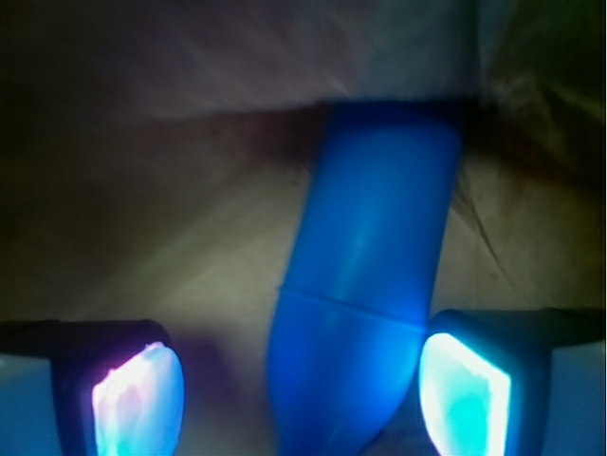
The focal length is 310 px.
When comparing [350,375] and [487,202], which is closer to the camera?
[350,375]

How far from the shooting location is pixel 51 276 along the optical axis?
85 millimetres

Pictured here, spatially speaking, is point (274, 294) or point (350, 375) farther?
point (274, 294)

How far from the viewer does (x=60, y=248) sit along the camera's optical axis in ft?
0.281

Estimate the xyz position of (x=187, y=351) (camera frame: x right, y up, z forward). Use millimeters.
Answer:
(-28, -33, 84)

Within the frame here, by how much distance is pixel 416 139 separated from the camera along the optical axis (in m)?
0.073

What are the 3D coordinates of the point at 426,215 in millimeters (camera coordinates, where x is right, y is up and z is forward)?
(32, 4, 73)

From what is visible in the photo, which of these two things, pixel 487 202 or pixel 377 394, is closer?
pixel 377 394

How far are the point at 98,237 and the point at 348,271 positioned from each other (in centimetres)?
7.0

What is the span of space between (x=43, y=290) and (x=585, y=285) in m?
0.156

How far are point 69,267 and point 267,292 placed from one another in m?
0.057

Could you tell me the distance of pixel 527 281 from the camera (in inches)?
3.39

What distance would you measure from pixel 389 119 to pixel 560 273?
0.220 feet

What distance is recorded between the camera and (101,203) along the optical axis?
8.6 centimetres

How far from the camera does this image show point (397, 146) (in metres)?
0.072

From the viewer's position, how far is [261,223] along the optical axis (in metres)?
0.093

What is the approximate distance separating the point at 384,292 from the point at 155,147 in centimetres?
7.1

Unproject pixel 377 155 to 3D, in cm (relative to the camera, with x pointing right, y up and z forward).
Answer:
(2.1, 1.8, 7.3)

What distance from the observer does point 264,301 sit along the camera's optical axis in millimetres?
88

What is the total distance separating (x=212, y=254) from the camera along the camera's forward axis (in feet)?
0.299

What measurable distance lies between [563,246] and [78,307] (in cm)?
13.9
